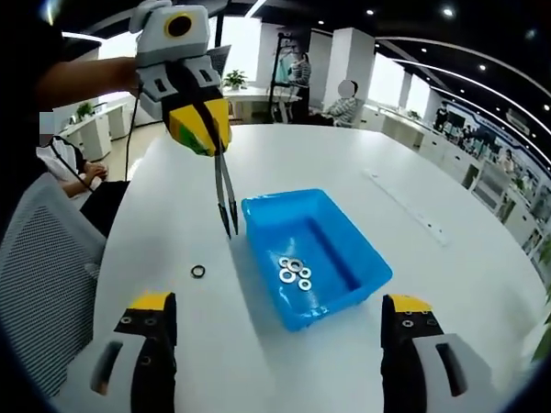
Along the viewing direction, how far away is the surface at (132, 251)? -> 21.6 centimetres.
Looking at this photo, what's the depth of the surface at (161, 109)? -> 12.6 centimetres.
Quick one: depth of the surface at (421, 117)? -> 408.7 centimetres.
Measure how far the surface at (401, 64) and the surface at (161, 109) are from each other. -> 607.8 centimetres.
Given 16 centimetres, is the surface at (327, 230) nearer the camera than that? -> Nope.
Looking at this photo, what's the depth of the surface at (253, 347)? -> 14.9 centimetres.
